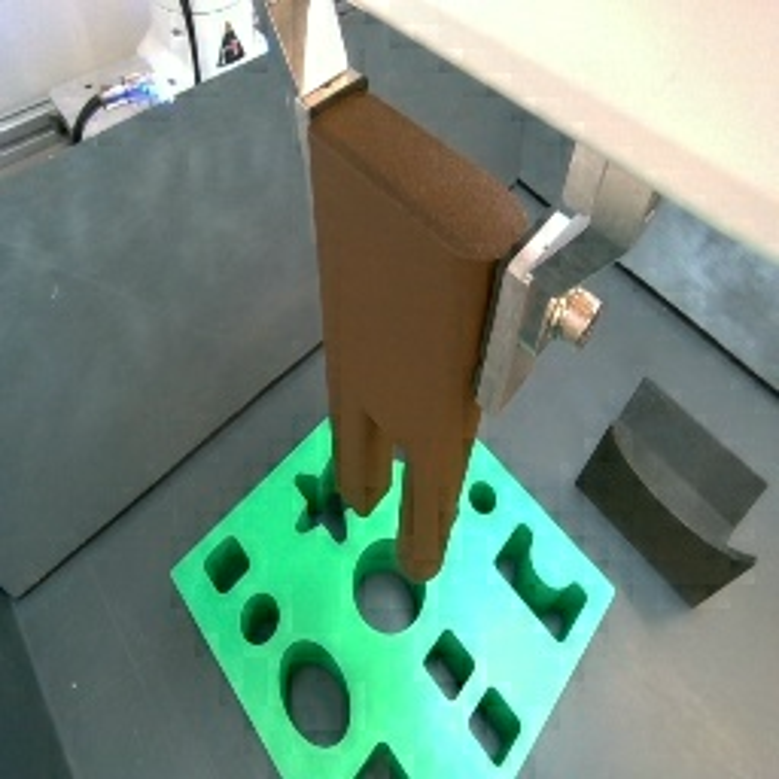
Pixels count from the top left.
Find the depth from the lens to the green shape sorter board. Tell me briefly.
The depth is 13 inches.
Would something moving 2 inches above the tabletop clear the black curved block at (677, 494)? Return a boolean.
false
